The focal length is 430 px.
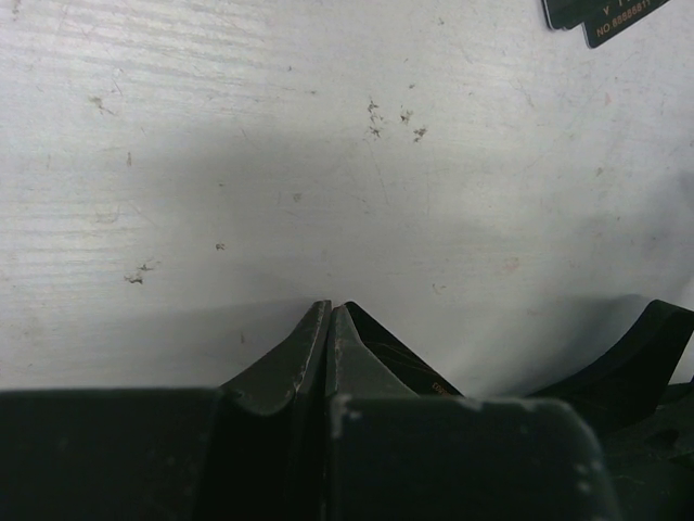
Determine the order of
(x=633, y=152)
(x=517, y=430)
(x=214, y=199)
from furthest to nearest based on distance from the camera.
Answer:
(x=633, y=152), (x=214, y=199), (x=517, y=430)

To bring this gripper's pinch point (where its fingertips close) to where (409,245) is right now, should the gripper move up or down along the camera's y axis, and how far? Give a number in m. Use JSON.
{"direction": "up", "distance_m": 0.024}

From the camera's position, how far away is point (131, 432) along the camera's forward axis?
32mm

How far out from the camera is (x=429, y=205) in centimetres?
15.2

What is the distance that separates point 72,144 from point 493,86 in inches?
5.21

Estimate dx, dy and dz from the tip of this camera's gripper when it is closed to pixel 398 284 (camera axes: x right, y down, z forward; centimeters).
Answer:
(2.5, -1.0, 0.9)

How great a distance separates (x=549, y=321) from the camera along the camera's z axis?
18.6 centimetres

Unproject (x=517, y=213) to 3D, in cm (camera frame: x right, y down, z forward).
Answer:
(6.7, -2.0, 16.4)

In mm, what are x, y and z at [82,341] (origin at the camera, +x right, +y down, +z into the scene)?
(-81, 23, 130)

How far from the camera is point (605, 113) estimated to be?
0.163 m

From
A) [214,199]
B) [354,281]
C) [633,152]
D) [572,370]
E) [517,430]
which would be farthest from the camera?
[572,370]

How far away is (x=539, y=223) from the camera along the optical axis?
0.554ft

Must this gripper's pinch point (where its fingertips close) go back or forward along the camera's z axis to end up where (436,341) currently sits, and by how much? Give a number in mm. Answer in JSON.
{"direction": "forward", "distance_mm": 22}

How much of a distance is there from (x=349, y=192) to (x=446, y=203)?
0.037 meters

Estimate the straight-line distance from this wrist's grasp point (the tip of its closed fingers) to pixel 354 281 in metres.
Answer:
0.014

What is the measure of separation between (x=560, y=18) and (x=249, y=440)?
16.4 cm

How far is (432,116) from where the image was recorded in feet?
0.467

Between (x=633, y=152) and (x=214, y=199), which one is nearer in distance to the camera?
(x=214, y=199)

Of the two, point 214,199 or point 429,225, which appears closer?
point 214,199

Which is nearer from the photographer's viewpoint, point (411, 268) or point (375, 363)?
point (375, 363)

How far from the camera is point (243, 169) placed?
0.426 feet

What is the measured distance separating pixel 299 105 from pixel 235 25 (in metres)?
0.027

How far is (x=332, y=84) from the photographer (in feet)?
0.426

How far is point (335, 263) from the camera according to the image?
14.8 cm

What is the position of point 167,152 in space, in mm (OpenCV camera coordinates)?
(-51, -32, 122)

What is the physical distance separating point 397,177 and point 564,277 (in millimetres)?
91

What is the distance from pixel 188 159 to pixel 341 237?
0.054m
